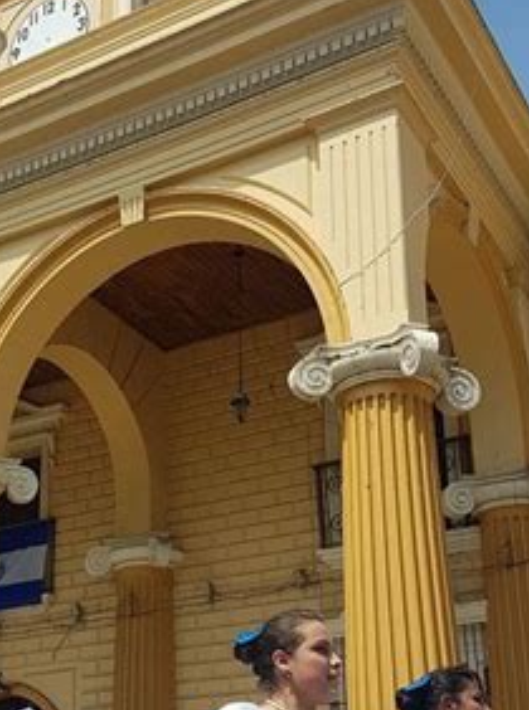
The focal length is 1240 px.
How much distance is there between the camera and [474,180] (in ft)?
37.9

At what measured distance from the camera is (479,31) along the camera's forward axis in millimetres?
11311

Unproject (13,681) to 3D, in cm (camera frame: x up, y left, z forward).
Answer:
(-380, 291, 1399)

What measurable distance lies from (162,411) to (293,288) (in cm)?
225

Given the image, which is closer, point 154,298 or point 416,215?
point 416,215

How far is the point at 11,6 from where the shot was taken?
17.8 m

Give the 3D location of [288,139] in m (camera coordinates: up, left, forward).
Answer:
(1.76, -0.18, 10.55)

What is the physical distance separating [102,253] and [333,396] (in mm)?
3090

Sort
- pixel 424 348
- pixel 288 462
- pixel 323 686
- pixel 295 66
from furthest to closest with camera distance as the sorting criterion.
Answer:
pixel 288 462
pixel 295 66
pixel 424 348
pixel 323 686

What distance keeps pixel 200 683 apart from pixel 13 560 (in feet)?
10.1

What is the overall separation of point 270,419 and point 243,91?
161 inches

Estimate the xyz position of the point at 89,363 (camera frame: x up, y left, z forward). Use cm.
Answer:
(-9, 193, 1361)

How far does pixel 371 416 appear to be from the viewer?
908cm

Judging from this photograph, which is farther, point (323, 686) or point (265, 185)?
point (265, 185)

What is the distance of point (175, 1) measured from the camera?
12.1 metres

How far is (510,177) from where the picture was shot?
12404 mm

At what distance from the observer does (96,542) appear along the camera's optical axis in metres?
14.1

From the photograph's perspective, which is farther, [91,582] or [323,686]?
[91,582]

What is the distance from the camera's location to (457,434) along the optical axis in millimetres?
12596

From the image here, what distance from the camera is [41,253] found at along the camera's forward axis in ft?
37.5

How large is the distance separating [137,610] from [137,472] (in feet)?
5.16

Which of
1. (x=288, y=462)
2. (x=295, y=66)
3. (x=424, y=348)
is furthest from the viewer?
(x=288, y=462)

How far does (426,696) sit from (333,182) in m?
6.27
